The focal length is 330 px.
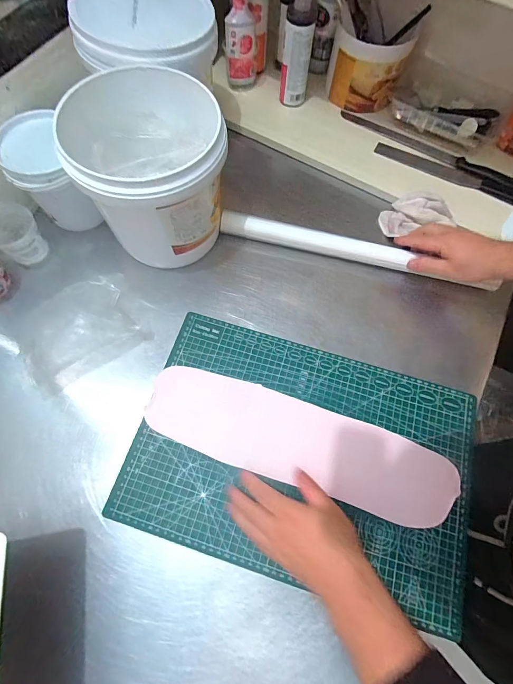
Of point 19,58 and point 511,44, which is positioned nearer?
point 19,58

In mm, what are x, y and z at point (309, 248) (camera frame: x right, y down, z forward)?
(89, -157, 558)

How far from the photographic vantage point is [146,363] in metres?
0.487

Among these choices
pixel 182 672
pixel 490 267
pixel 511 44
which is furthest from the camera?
pixel 511 44

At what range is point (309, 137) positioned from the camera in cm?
63.8

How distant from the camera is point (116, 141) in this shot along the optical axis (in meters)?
0.382

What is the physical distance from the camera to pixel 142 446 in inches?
17.53

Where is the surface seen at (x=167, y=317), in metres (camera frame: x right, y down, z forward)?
(-0.140, -0.039, 0.520)

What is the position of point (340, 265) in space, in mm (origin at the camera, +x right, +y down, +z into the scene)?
(146, -133, 578)

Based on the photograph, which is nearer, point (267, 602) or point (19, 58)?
point (267, 602)

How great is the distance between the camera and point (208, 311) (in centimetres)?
52.3

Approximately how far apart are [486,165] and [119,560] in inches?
34.95

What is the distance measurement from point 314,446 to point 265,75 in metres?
0.739

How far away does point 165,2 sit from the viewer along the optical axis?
1.505 ft

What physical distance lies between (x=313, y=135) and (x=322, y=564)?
0.695 m

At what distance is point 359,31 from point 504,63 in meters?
0.283

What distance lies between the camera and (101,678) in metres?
0.360

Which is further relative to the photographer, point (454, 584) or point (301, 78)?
point (301, 78)

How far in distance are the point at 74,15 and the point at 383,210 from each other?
531mm

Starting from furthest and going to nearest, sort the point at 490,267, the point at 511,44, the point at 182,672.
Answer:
the point at 511,44 > the point at 490,267 > the point at 182,672

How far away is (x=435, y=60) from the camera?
650 millimetres

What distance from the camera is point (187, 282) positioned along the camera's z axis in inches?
21.29

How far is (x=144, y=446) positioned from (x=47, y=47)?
583 mm
